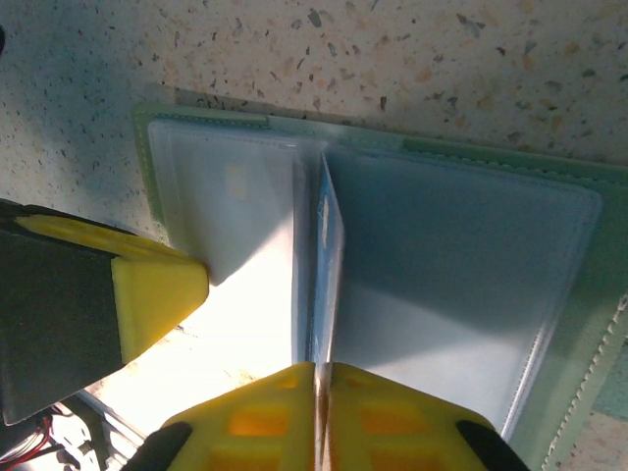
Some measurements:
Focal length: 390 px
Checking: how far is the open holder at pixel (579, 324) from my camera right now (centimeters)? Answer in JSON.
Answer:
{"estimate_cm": 8.9}
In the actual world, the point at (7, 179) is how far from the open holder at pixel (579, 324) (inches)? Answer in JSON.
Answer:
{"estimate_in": 11.7}
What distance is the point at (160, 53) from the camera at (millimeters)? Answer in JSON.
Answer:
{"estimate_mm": 135}
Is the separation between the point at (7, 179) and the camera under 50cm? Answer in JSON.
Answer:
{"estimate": true}
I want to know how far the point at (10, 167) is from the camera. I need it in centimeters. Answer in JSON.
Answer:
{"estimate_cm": 22.8}
